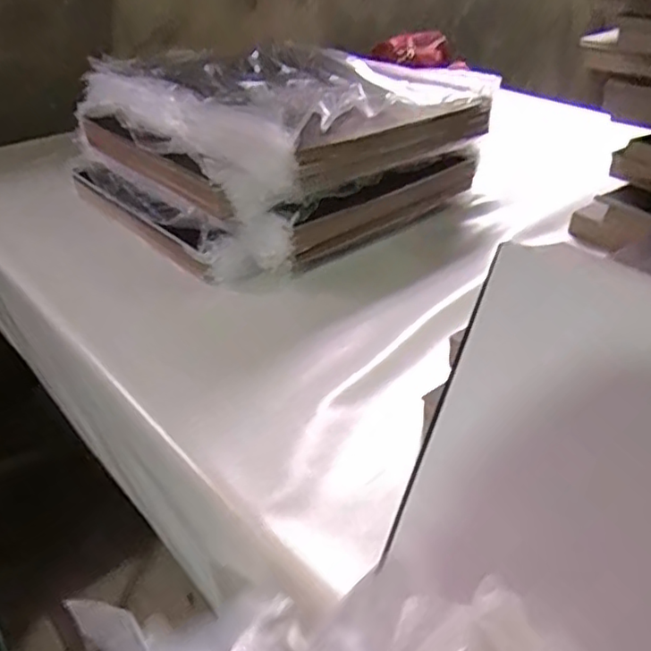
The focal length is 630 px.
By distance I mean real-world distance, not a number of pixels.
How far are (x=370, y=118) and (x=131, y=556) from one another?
104.4 cm

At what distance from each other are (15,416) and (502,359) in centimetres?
125.2

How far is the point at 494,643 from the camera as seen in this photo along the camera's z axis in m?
0.189

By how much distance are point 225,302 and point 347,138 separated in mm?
254

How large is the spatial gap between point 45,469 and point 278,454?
3.089ft

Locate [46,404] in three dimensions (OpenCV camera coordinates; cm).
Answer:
(-58.8, 16.7, 132.4)

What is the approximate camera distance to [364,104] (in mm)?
843

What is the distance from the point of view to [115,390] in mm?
612

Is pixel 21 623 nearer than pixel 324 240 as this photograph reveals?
No

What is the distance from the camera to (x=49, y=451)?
1.326 metres

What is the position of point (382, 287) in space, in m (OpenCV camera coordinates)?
(0.076, -0.051, 0.840)

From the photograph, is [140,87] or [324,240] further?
[140,87]

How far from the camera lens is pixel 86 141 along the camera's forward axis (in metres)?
1.013

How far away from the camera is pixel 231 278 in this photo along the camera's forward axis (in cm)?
79.0

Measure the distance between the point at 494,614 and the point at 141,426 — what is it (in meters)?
0.476

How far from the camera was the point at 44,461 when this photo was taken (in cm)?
132.2

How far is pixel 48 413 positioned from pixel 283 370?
0.858 m

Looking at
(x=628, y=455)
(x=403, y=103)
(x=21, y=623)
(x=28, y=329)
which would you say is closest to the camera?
(x=628, y=455)

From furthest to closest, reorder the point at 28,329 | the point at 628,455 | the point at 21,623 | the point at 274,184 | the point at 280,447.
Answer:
1. the point at 21,623
2. the point at 28,329
3. the point at 274,184
4. the point at 280,447
5. the point at 628,455

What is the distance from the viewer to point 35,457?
4.319 ft

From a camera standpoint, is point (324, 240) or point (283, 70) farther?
point (283, 70)

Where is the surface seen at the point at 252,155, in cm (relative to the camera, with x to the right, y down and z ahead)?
(-8.8, -20.6, 76.0)

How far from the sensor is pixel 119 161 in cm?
90.6
